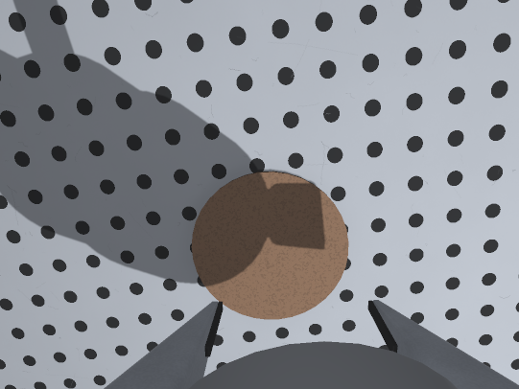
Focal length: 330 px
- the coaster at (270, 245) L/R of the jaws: left
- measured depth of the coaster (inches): 8
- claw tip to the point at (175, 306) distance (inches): 4
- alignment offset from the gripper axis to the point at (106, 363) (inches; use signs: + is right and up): [-5, -3]
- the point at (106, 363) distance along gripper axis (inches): 2
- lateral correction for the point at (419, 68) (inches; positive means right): 3
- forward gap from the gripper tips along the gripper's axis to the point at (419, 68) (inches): 2
